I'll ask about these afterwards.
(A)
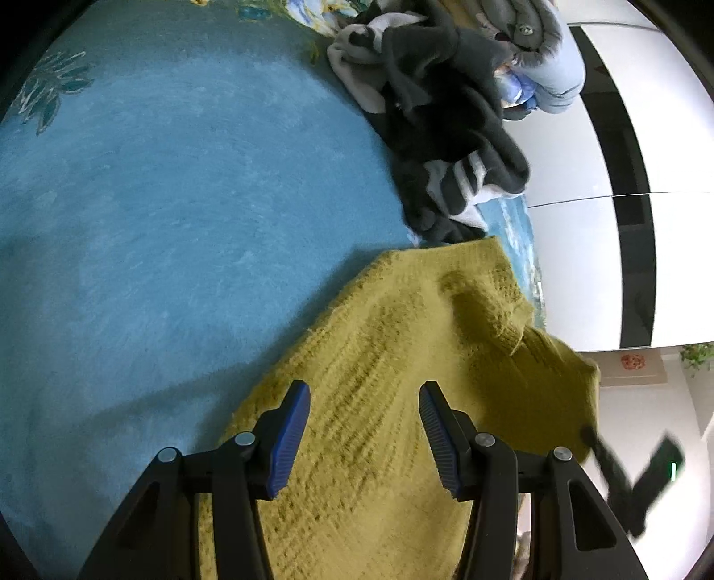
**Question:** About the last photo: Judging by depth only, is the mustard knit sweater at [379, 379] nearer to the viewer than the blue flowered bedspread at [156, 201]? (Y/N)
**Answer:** N

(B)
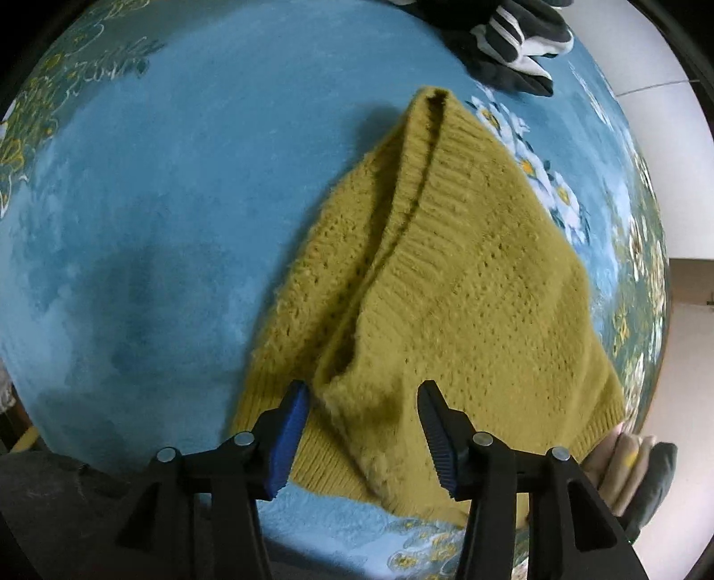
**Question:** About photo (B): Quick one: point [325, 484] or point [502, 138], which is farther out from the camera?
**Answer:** Point [502, 138]

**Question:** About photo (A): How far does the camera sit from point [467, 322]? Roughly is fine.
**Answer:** 26 cm

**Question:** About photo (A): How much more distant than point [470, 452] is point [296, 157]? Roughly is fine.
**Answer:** 9 cm

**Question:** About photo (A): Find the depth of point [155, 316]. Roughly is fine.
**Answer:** 10 cm

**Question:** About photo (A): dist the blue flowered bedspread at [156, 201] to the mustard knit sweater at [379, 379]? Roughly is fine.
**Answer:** 17 cm

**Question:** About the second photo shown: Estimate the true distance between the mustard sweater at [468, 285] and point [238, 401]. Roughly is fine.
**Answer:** 14 cm

